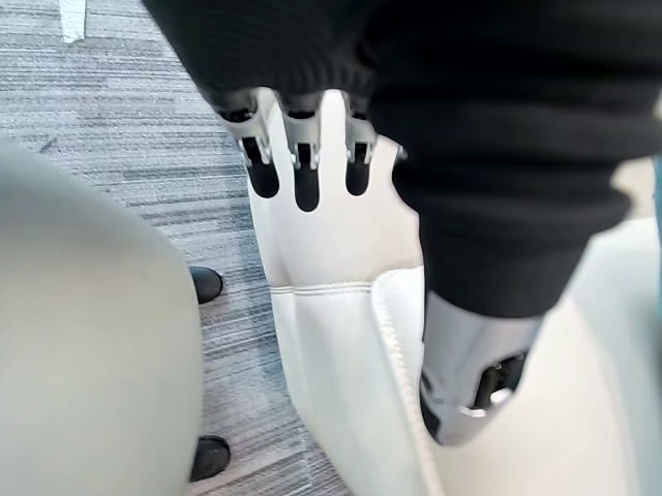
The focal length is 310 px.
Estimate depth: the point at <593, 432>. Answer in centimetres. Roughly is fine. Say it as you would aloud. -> eighteen centimetres
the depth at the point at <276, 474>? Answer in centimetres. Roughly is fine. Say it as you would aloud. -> fifty centimetres
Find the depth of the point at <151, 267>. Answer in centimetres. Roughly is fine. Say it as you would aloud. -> eighteen centimetres
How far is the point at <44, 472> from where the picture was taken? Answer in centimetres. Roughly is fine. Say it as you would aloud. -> twelve centimetres
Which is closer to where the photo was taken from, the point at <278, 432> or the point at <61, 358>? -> the point at <61, 358>
